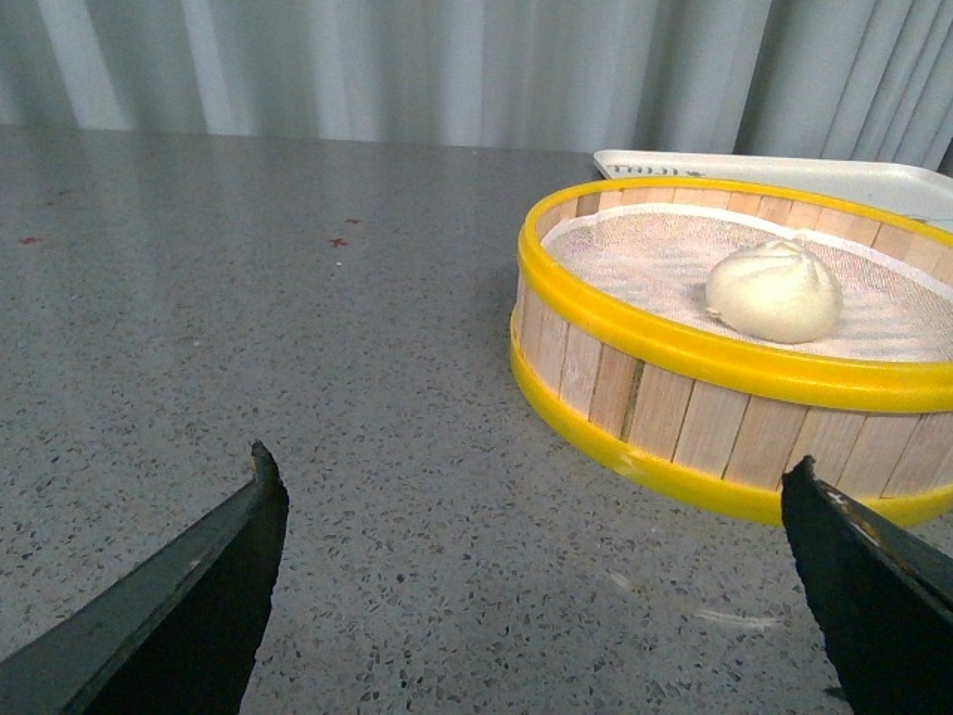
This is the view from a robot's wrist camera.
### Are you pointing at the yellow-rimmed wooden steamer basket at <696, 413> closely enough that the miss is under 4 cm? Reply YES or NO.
NO

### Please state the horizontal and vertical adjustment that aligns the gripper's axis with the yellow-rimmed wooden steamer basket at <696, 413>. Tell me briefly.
It's 6.5 cm right and 4.4 cm down.

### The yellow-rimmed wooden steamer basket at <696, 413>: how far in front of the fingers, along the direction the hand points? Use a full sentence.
The forward distance from the fingertips along the tool axis to the yellow-rimmed wooden steamer basket at <696, 413> is 8.8 cm.

